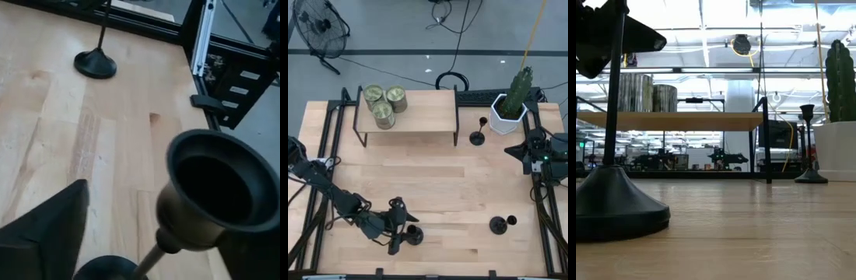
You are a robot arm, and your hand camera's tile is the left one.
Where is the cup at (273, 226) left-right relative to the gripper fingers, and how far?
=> 29 millimetres to the right.
